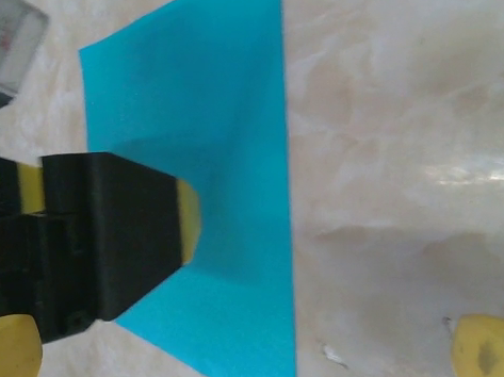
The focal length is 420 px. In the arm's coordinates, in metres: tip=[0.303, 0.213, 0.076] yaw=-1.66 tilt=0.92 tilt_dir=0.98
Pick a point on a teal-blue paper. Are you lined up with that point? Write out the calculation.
Teal-blue paper: pixel (185, 83)
Where the gripper would land if lowered straight down: (396, 277)
Error right in the image ~ -0.115 m
Error up in the image ~ 0.076 m
Image right, in the arm's axes = (cos(yaw), sin(yaw)) = (cos(-1.66), sin(-1.66)) = (-0.089, -0.996)
Image up, in the arm's axes = (-sin(yaw), cos(yaw)) = (0.996, -0.089)
Move = error right * image right + error up * image up = -0.115 * (-0.089, -0.996) + 0.076 * (0.996, -0.089) = (0.086, 0.108) m
Goal = tip + move = (0.303, 0.213) + (0.086, 0.108) = (0.389, 0.321) m
Length of the move = sqrt(0.086**2 + 0.108**2) = 0.138 m
Lined up (within 0.02 m)? 0.138 >= 0.02, so no
